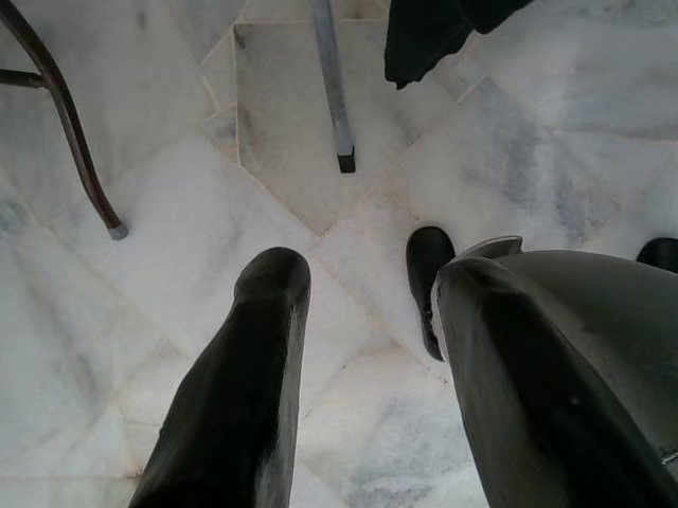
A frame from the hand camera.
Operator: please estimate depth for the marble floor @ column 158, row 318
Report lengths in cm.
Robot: About 67.8 centimeters.
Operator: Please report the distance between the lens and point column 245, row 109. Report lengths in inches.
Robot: About 25.1 inches.
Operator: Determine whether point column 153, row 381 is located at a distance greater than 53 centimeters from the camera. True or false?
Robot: True.
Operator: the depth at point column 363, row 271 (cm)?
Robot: About 63.6 centimeters.
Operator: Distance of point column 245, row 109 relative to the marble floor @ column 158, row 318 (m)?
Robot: About 0.351 meters.
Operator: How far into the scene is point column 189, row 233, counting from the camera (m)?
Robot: About 0.661 meters.
